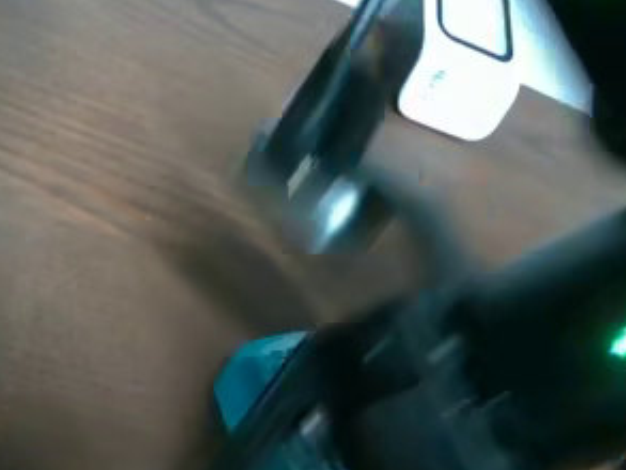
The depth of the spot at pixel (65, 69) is 0.376 meters.
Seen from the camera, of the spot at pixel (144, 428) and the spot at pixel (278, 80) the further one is the spot at pixel (278, 80).
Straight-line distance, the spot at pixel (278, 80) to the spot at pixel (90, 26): 0.127 meters.
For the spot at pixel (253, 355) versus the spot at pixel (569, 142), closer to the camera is the spot at pixel (253, 355).
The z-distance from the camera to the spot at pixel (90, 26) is 0.412 meters.
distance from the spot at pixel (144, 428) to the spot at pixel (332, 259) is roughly 0.151 meters
